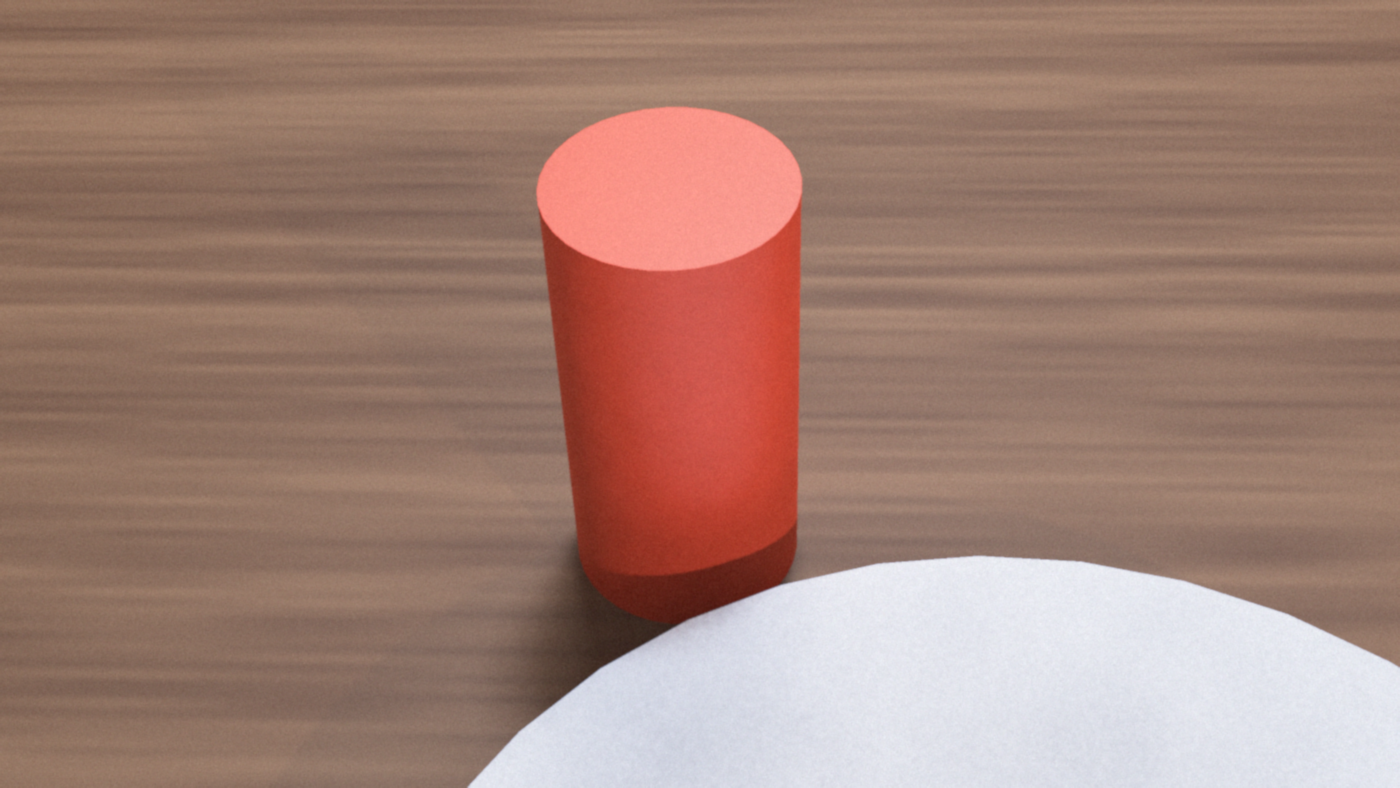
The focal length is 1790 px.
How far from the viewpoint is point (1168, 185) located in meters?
0.319

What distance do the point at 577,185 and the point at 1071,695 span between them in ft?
0.291

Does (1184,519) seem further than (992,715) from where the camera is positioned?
Yes

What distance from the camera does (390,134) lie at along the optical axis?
337mm

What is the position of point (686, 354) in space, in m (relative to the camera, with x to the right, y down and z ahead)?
(-0.002, -0.005, 0.215)

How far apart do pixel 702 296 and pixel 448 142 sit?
13.9 cm

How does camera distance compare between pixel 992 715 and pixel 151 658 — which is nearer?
pixel 992 715

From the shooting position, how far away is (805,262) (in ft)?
1.006

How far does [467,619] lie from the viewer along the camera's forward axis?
9.96 inches

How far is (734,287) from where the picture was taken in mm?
210

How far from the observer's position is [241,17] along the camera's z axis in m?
0.367

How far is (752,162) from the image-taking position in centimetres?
22.0

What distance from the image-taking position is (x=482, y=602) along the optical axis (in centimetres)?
25.5

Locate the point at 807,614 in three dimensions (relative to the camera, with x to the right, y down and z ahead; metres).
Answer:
(0.014, 0.028, 0.230)

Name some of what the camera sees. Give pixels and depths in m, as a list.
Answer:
- cylinder (677, 354): 0.215 m

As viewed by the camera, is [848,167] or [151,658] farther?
[848,167]

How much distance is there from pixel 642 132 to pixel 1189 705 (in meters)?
0.099

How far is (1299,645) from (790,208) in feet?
0.276
